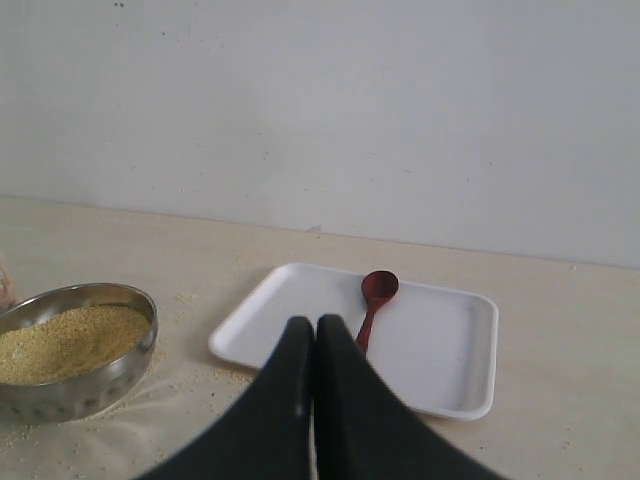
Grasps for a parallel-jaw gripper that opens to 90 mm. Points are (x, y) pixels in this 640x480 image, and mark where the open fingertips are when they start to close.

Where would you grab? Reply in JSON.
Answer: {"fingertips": [[349, 295], [409, 299]]}

